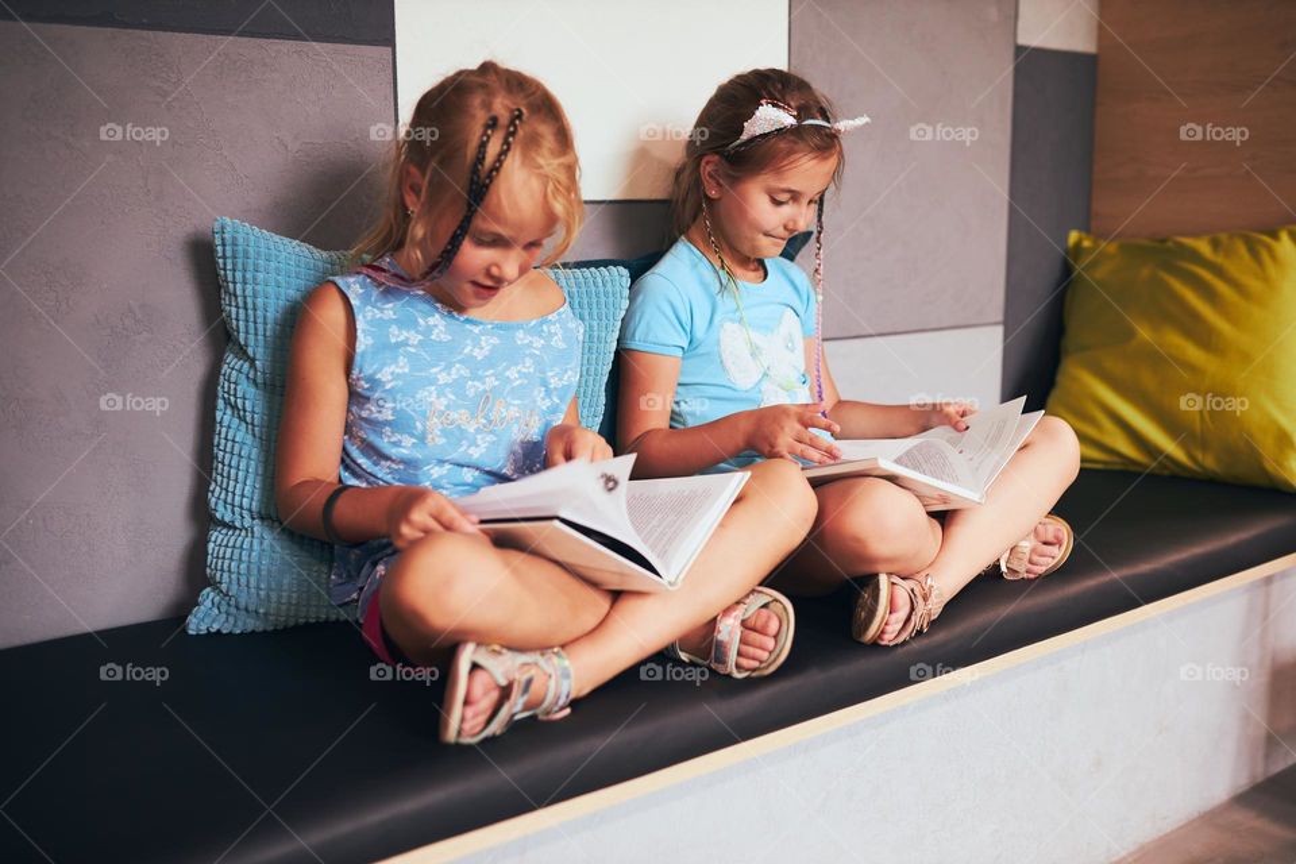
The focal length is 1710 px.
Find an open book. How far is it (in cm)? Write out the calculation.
Pixel: (609, 519)
Endpoints: (455, 502), (717, 524)
Size in pixels = sqrt((717 - 455)^2 + (524 - 502)^2) = 263 px
Actual size ≈ 23.6 cm
Depth = focal length * actual size / size in pixels = 1710 * 23.6 / 263 = 153.4 cm
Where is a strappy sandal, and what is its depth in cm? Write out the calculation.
Pixel: (509, 685)
Endpoints: (446, 702), (570, 671)
Size in pixels = sqrt((570 - 446)^2 + (702 - 671)^2) = 128 px
Actual size ≈ 11.3 cm
Depth = focal length * actual size / size in pixels = 1710 * 11.3 / 128 = 151.0 cm
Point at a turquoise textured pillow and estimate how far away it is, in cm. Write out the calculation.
Pixel: (251, 424)
Endpoints: (186, 623), (608, 262)
Size in pixels = sqrt((608 - 186)^2 + (623 - 262)^2) = 555 px
Actual size ≈ 58.1 cm
Depth = focal length * actual size / size in pixels = 1710 * 58.1 / 555 = 179.0 cm
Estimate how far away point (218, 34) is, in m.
1.807
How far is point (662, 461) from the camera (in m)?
1.919
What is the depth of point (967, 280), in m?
2.615
